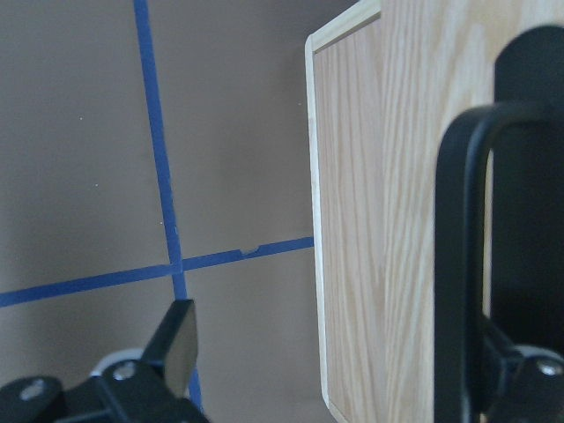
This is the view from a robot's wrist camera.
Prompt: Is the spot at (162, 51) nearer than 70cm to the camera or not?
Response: Yes.

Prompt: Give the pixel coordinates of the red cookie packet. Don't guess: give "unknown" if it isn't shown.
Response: unknown

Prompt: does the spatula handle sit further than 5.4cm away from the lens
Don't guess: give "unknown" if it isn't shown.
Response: unknown

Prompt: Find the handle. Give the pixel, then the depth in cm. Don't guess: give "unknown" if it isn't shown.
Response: (457, 265), 11.2cm

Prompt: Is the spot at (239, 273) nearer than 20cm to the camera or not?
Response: No.

